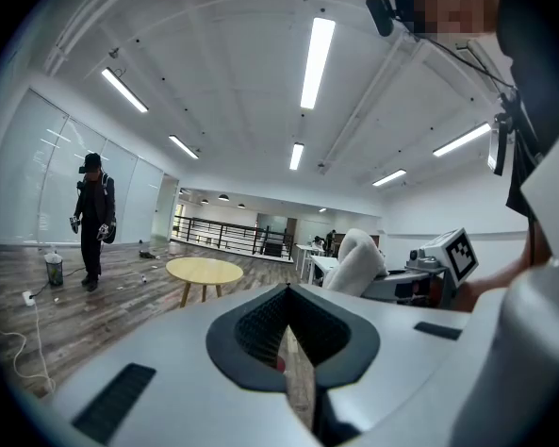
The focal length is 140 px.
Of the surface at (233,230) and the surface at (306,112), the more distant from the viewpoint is the surface at (233,230).
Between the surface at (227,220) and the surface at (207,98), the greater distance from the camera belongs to the surface at (227,220).
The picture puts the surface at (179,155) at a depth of 4.29 m.
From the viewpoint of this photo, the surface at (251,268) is 3.59 m away.
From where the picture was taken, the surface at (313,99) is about 1.46 m away.
